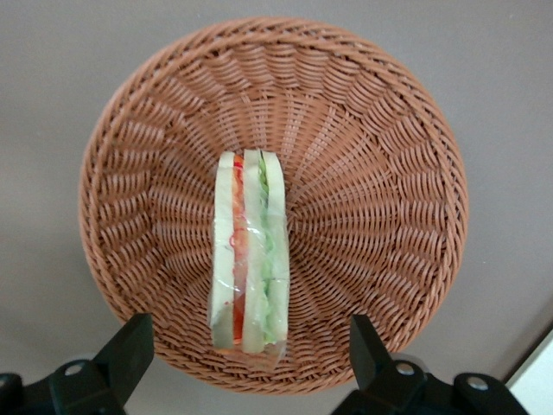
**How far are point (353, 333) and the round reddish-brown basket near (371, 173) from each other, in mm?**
Roughly 172 mm.

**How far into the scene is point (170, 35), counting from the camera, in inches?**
Around 10.7 in.

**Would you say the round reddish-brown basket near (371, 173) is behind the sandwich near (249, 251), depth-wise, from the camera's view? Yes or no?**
yes

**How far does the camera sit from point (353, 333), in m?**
Looks like 0.137 m.

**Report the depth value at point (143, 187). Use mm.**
Approximately 288 mm.

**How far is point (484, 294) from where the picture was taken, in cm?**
Approximately 31.2 cm.

